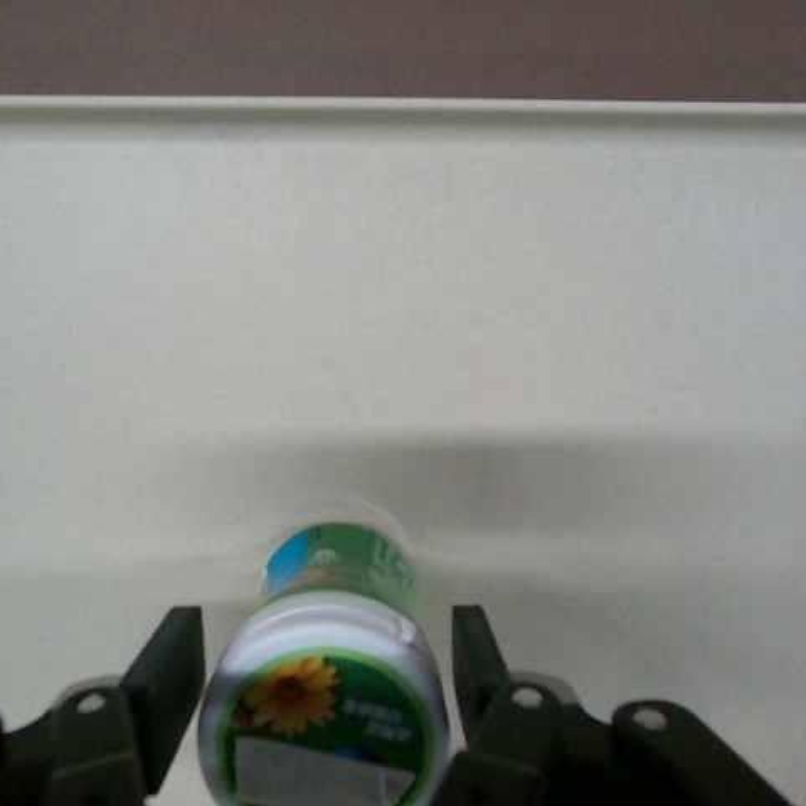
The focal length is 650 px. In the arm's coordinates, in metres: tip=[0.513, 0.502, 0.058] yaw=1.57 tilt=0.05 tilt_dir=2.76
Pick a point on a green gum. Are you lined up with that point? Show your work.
Green gum: pixel (323, 675)
Where the gripper would land: (328, 627)
Error right in the image: about 0.000 m
Error up in the image: about -0.001 m
Image right, in the arm's axes = (cos(yaw), sin(yaw)) = (cos(1.57), sin(1.57)) = (0.001, 1.000)
Image up, in the arm's axes = (-sin(yaw), cos(yaw)) = (-1.000, 0.001)
Move = error right * image right + error up * image up = 0.000 * (0.001, 1.000) + (-0.001) * (-1.000, 0.001) = (0.001, 0.000) m
Target = tip + move = (0.513, 0.502) + (0.001, 0.000) = (0.514, 0.502) m
Distance to move = sqrt(0.001^2 + 0.000^2) = 0.001 m
Lined up (within 0.02 m)? 0.001 < 0.02, so yes
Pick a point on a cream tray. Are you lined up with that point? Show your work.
Cream tray: pixel (76, 337)
Where the gripper would land: (328, 627)
Error right in the image: about -0.084 m
Error up in the image: about 0.073 m
Image right, in the arm's axes = (cos(yaw), sin(yaw)) = (cos(1.57), sin(1.57)) = (0.001, 1.000)
Image up, in the arm's axes = (-sin(yaw), cos(yaw)) = (-1.000, 0.001)
Move = error right * image right + error up * image up = -0.084 * (0.001, 1.000) + 0.073 * (-1.000, 0.001) = (-0.073, -0.084) m
Target = tip + move = (0.513, 0.502) + (-0.073, -0.084) = (0.440, 0.418) m
Distance to move = sqrt((-0.073)^2 + (-0.084)^2) = 0.111 m
Lined up (within 0.02 m)? 0.111 >= 0.02, so no
